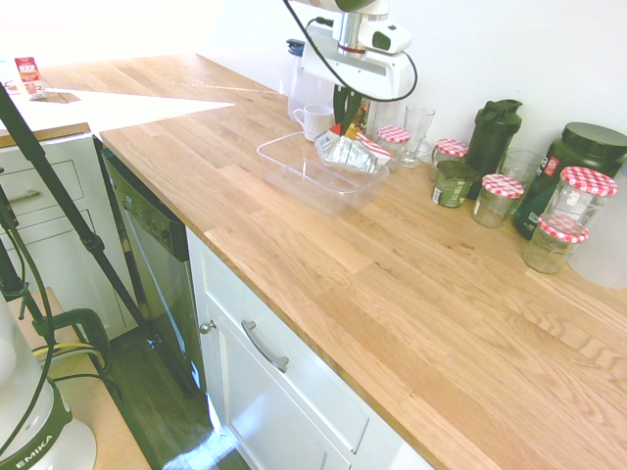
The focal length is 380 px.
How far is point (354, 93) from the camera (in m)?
0.679
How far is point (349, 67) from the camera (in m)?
0.652
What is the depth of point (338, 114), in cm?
71.9
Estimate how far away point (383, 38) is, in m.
0.581
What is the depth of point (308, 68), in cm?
70.0
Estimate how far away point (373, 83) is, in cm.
64.1
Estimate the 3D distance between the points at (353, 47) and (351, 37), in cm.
2.1
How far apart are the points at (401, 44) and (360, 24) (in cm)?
7.0
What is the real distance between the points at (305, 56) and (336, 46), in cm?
7.0
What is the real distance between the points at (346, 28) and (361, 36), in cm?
2.7
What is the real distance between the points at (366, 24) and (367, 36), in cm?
1.6
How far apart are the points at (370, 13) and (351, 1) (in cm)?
8.4
